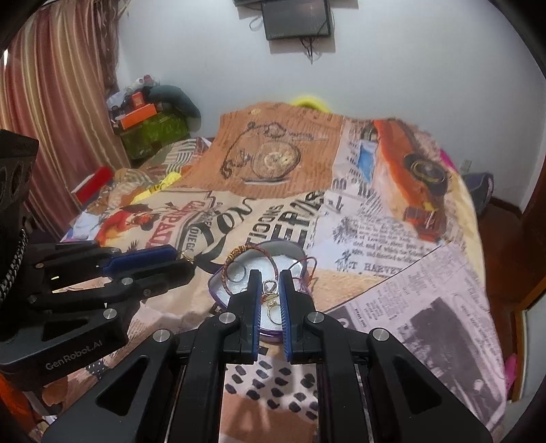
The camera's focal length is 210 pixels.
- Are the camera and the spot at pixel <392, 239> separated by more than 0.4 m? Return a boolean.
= False
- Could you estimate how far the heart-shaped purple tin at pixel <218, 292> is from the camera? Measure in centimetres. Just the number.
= 18.3
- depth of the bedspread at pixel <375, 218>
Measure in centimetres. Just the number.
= 27.5
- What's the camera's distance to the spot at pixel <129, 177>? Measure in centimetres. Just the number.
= 85.7
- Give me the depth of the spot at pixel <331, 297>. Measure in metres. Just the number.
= 0.200
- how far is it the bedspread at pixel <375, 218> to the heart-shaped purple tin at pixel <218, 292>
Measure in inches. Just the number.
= 9.2
